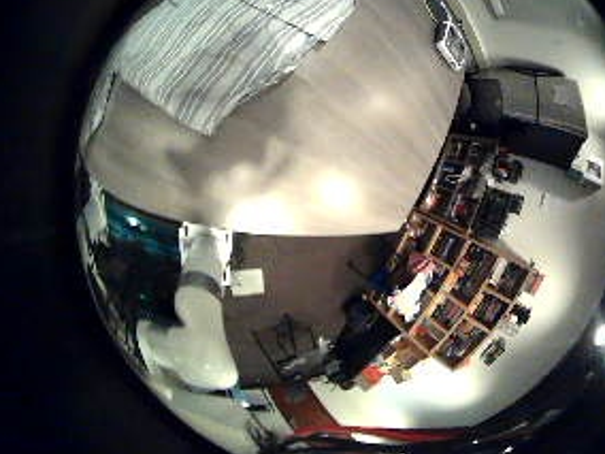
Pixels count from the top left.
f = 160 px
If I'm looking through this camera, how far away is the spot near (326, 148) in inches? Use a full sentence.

Looking through the camera, the spot near (326, 148) is about 11.6 in away.

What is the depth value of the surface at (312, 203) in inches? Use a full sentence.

From the viewpoint of this photo, the surface at (312, 203) is 13.7 in away.

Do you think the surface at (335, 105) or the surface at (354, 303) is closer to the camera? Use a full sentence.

Of the surface at (335, 105) and the surface at (354, 303), the lower depth value goes to the surface at (335, 105).

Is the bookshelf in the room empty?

No, its compartments are filled with many items.

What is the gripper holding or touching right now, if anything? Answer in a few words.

Nothing that can be seen.

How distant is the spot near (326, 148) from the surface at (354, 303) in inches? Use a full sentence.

The estimated distance from the spot near (326, 148) to the surface at (354, 303) is 85.8 in.

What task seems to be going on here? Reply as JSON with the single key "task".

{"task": "possibly handling or folding the striped cloth on the table"}

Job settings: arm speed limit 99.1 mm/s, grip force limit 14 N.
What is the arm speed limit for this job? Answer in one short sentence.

The arm speed limit is 99.1 mm/s.

